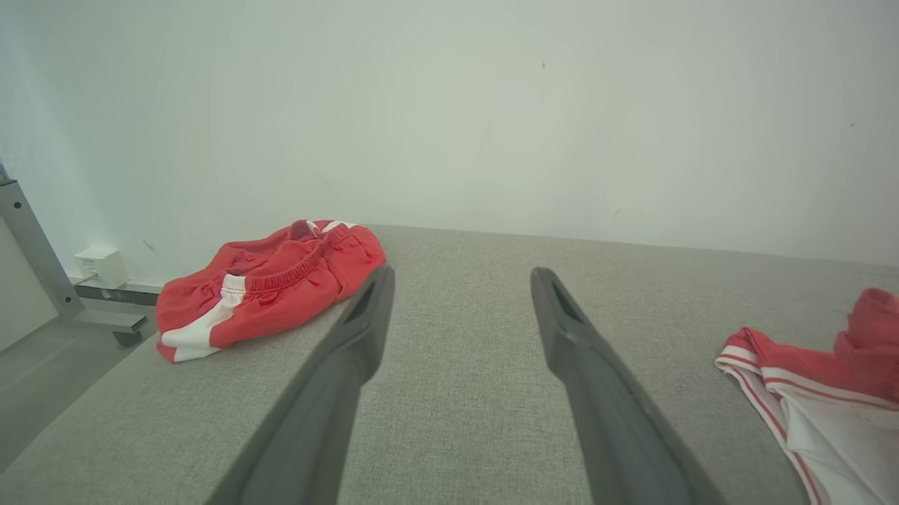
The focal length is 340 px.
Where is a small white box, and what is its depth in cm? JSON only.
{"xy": [101, 261], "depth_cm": 79.5}
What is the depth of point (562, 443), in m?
0.212
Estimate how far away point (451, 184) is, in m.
0.660
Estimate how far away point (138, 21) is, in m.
0.590
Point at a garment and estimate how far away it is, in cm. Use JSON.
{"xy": [272, 279], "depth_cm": 30.8}
